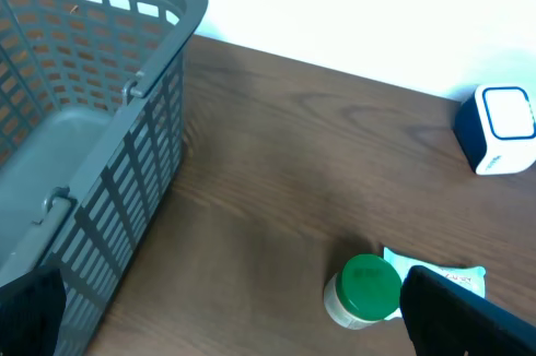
Camera frame vertical offset sign from the gripper's centerline for the green-lidded jar: down
L/R offset from the fingertips to the green-lidded jar (mm; positive means right): +140
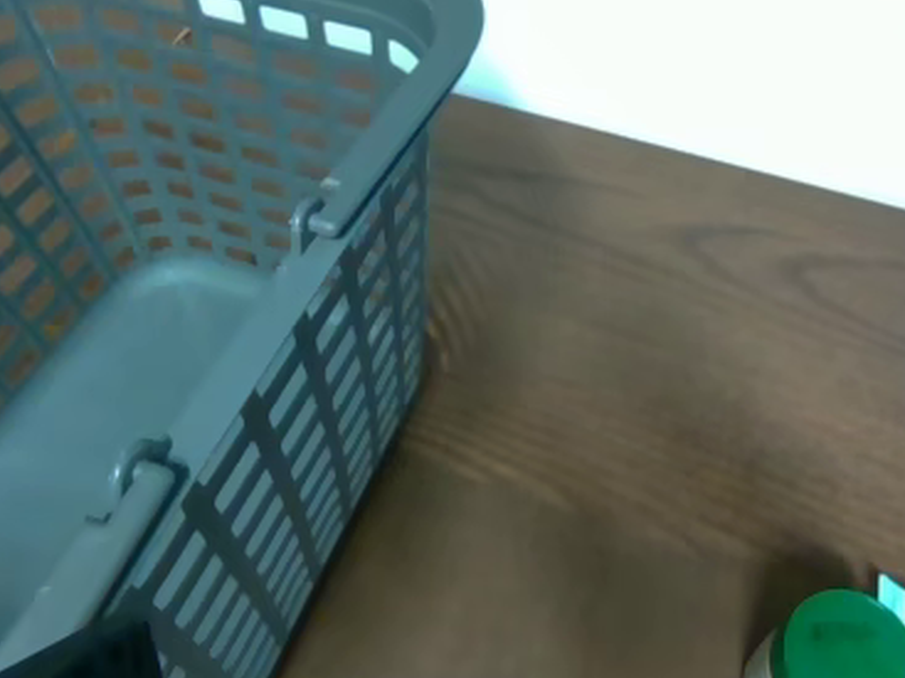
Camera frame vertical offset sign from the gripper's centerline for the green-lidded jar: down
L/R offset from the fingertips to the green-lidded jar (mm; positive means right): +140
